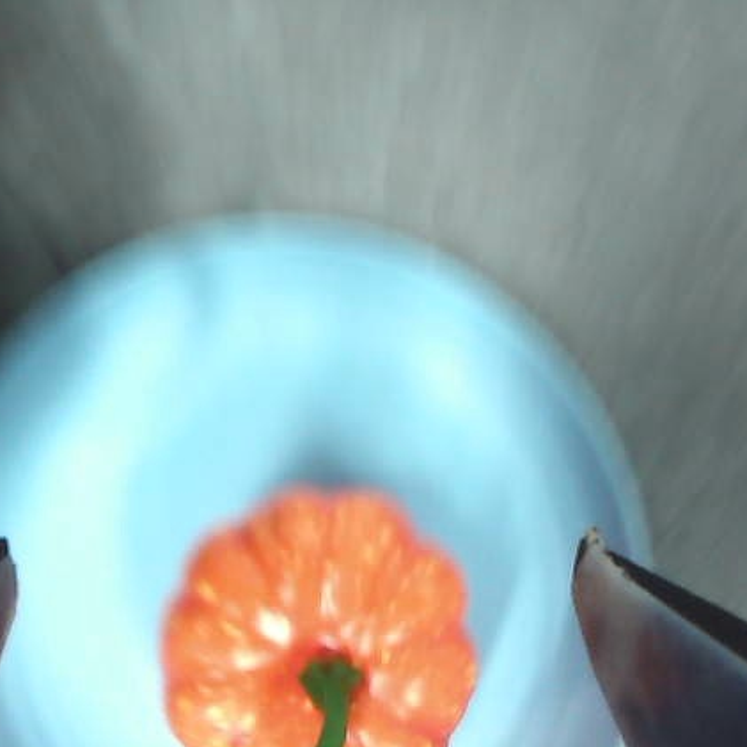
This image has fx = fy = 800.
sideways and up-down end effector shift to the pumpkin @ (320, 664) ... right by 1 cm; down by 5 cm
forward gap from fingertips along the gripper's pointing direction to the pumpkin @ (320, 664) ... 3 cm
